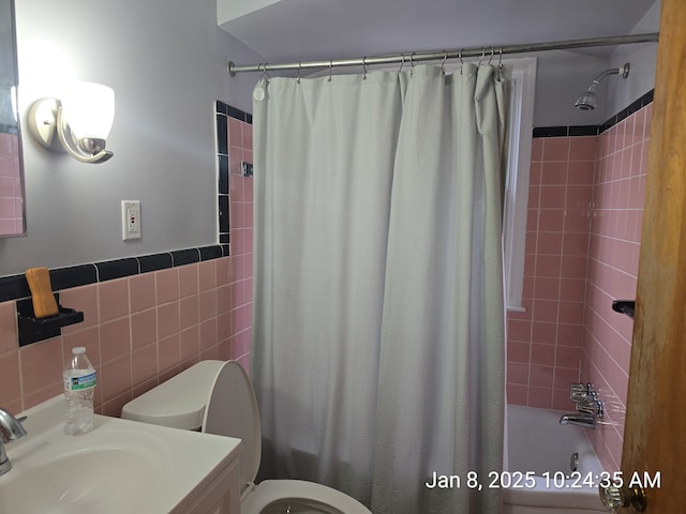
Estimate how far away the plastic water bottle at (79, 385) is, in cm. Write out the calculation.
Edges: (79, 346), (79, 434)
Actual size ~ 22.3 cm
Apparent size = 434 - 346 = 88 px
Focal length ~ 440 px
Distance from the camera = focal length * actual size / apparent size = 440 * 22.3 / 88 = 111.5 cm
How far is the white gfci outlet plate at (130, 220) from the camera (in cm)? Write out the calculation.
Edges: (130, 200), (131, 240)
Actual size ~ 12.7 cm
Apparent size = sqrt((131 - 130)**2 + (240 - 200)**2) = 40 px
Distance from the camera = focal length * actual size / apparent size = 440 * 12.7 / 40 = 139.7 cm
